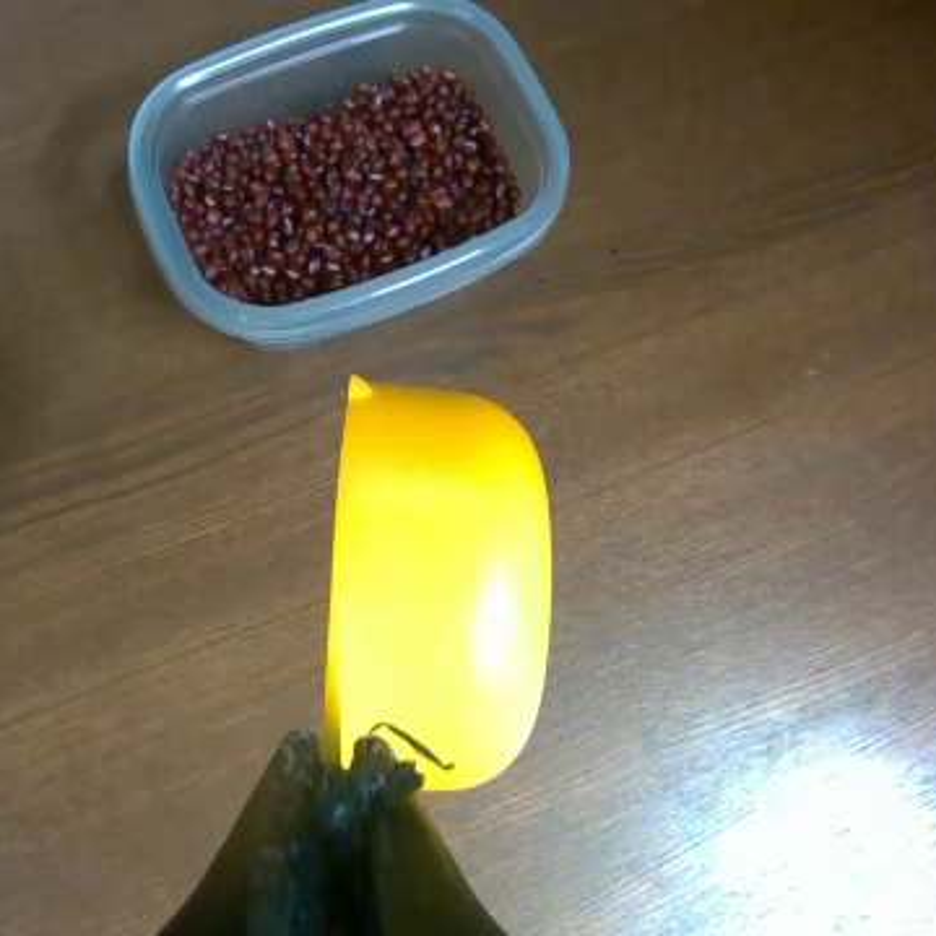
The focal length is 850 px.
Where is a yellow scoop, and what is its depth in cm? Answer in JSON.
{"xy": [440, 607], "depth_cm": 9.5}
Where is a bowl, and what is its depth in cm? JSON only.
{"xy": [279, 76], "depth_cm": 33.8}
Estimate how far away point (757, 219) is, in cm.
40.2
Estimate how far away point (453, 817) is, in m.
0.34
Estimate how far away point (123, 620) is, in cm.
34.7
